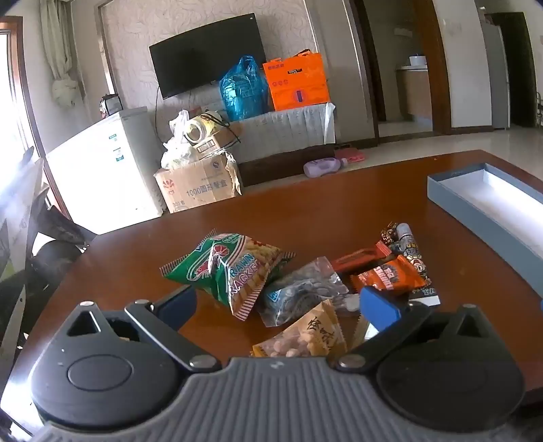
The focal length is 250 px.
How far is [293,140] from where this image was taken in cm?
179.0

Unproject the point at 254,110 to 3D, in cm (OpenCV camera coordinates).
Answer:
(-16.6, -85.9, 173.0)

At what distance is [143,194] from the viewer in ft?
5.345

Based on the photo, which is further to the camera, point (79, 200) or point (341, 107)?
point (341, 107)

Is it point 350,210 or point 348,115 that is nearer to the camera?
point 350,210

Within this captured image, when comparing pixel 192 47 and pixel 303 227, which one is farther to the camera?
pixel 192 47

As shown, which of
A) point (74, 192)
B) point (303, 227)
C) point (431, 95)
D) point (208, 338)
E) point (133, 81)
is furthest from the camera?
point (431, 95)

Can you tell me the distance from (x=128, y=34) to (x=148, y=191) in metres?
1.604

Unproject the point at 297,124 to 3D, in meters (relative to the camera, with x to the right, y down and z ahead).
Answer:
(0.155, -0.741, 1.724)

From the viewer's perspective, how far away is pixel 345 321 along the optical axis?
24.8 centimetres

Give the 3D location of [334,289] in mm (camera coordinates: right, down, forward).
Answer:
(60, 66, 249)

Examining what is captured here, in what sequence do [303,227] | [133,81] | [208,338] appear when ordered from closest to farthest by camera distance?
[208,338]
[303,227]
[133,81]

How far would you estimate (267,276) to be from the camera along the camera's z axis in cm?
29.5

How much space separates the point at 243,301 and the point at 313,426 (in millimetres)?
217

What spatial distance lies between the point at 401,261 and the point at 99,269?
0.563 meters

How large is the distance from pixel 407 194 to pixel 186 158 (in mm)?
1373

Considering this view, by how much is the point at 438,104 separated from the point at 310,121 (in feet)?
5.794

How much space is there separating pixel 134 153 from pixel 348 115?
6.012 feet

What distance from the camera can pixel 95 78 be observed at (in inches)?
63.81

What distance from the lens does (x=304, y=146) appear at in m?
1.814

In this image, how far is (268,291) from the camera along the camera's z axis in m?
0.272

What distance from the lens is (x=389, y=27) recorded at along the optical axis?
252.9 cm

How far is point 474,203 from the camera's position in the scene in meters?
0.340
